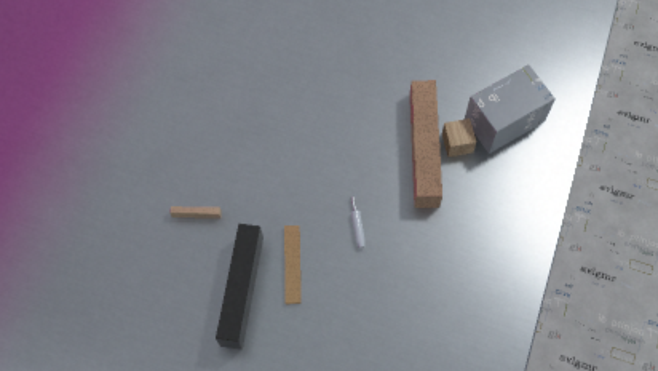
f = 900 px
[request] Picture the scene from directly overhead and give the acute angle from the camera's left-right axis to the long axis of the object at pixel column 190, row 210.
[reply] 2 deg.
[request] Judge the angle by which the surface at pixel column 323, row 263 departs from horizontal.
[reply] 0 deg.
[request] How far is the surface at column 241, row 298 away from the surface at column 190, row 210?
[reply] 120 mm.
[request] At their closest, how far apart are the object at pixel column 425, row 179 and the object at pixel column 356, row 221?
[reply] 59 mm.
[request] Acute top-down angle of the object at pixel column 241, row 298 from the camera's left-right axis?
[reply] 82 deg.
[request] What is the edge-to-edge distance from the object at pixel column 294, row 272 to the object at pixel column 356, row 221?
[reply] 56 mm.
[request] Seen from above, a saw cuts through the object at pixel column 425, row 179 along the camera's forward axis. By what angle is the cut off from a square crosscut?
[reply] 90 deg.
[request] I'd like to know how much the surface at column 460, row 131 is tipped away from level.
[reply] 0 deg.
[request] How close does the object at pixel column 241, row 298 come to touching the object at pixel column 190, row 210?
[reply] 30 mm.
